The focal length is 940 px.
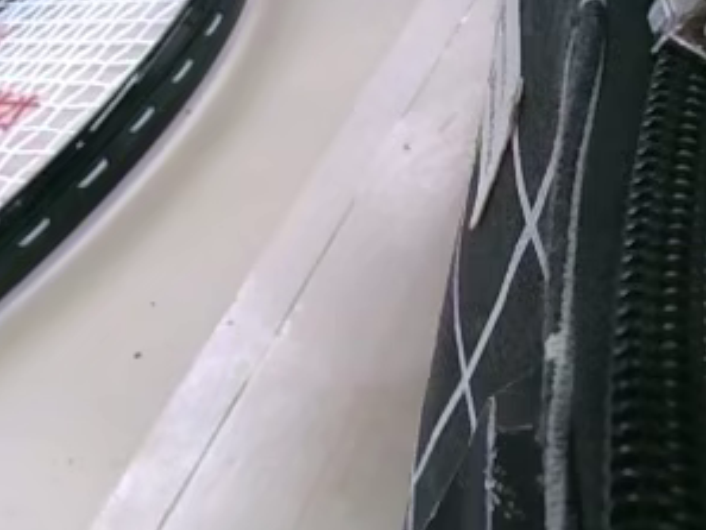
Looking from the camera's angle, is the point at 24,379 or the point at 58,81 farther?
the point at 58,81

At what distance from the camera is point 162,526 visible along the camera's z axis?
0.639 feet

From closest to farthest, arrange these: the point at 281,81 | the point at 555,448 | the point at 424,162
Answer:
the point at 555,448
the point at 424,162
the point at 281,81

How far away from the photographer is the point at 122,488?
8.22 inches

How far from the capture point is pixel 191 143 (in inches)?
12.15

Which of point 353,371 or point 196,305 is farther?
point 196,305

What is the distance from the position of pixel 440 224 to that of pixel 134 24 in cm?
19.5

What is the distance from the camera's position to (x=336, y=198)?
0.818ft

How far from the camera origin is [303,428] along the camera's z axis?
0.641 ft

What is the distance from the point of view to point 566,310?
6.5 cm

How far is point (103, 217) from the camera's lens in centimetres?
30.1

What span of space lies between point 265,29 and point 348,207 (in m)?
0.12

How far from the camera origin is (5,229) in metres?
0.29

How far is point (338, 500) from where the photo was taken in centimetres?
17.8

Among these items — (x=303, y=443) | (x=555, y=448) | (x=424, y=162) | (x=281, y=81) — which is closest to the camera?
(x=555, y=448)

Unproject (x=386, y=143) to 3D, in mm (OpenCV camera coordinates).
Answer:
(10, -32, 256)

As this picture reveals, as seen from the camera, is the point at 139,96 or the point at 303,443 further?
the point at 139,96

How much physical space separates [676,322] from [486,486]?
18mm

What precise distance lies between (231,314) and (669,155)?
6.98 inches

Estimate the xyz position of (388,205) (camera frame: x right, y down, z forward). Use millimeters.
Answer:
(9, -15, 237)

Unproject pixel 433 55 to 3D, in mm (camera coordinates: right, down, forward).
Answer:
(24, -60, 276)

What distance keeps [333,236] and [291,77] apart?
0.293 feet
